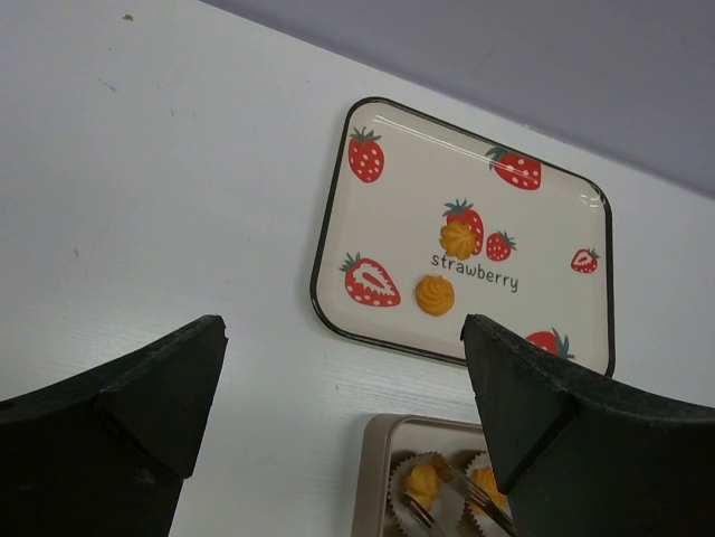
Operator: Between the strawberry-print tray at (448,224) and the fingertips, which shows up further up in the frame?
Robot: the strawberry-print tray at (448,224)
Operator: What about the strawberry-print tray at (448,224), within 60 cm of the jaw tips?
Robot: yes
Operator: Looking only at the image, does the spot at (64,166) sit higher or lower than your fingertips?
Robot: higher
